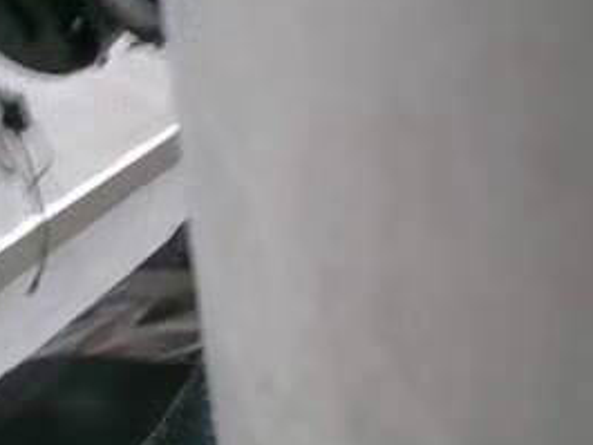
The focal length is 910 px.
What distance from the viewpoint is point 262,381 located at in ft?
0.200

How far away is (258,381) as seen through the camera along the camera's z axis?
6.1 centimetres

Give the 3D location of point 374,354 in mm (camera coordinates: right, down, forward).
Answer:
(5, 8, 54)

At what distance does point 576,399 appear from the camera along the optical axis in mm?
51

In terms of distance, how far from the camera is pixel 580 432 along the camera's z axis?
0.051m

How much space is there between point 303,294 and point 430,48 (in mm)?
18

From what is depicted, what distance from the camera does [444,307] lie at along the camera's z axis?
0.168ft

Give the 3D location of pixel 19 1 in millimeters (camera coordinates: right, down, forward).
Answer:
(-115, -93, 396)

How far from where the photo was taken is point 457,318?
0.051m

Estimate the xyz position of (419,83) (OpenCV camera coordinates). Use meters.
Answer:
(0.007, -0.007, 0.047)

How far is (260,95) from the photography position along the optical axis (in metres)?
0.053

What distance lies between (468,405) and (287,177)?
0.017 meters

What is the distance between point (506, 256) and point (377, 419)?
0.014 metres

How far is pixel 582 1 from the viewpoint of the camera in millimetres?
43

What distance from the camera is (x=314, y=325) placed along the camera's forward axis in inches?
2.21
